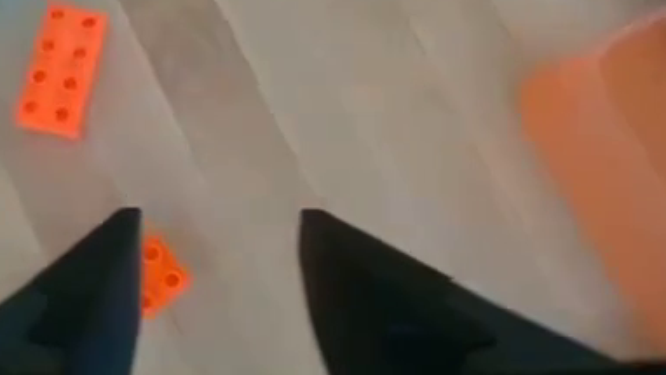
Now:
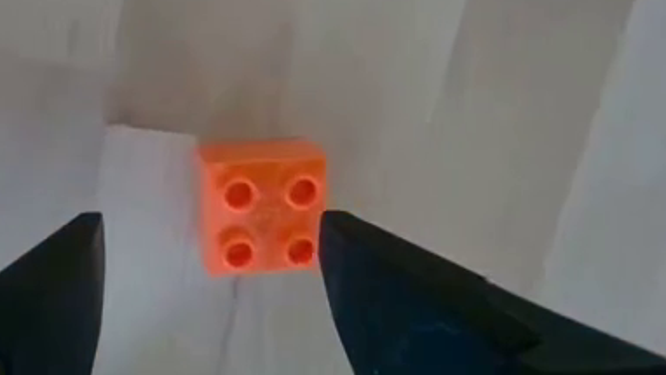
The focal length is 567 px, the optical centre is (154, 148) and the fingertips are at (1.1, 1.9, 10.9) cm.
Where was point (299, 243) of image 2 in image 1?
[169, 275]
